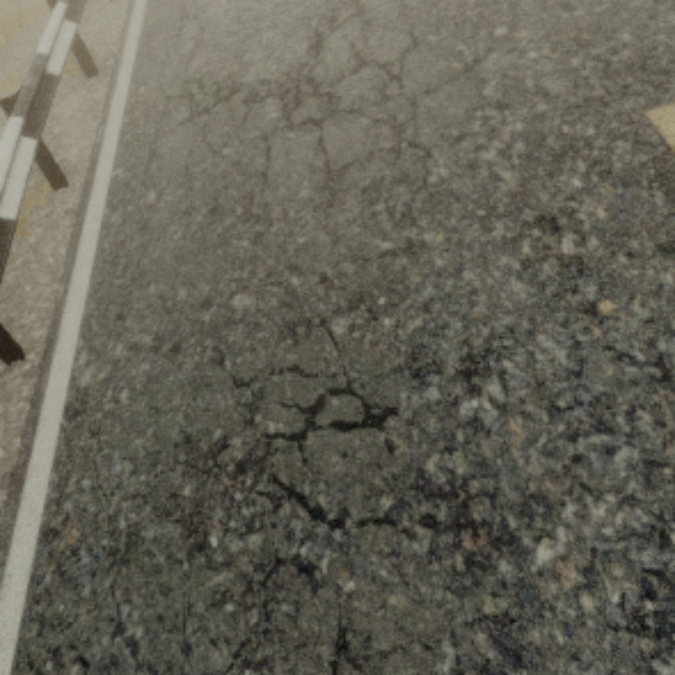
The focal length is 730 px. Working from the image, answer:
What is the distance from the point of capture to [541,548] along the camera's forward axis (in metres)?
2.87

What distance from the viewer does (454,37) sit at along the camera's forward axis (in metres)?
5.40

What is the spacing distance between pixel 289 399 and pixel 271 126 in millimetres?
2539

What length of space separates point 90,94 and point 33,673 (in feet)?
18.9

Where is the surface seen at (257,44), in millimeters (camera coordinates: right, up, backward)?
(-729, 2567, -6306)

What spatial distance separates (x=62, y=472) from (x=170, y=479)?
688 mm

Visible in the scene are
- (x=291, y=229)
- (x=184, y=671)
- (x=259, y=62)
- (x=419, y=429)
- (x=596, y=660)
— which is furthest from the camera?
(x=259, y=62)

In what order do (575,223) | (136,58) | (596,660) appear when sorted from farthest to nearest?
(136,58), (575,223), (596,660)

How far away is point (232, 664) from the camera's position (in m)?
2.85

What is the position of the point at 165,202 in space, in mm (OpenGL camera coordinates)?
(-1255, 979, -5121)

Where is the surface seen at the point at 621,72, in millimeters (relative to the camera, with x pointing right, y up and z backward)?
(1609, 1566, -4619)

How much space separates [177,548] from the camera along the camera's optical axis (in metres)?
3.24

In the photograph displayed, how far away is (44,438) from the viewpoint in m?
3.94

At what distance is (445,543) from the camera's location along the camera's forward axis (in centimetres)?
296

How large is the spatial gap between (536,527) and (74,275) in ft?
11.3

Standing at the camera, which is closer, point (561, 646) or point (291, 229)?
point (561, 646)

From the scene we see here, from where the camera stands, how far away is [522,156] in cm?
435

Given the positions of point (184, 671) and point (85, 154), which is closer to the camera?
point (184, 671)

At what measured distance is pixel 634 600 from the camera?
2692 millimetres

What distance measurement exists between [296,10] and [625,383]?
4760mm

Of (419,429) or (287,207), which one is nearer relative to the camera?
(419,429)

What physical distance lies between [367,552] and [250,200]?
8.61ft

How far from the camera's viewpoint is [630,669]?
256 centimetres
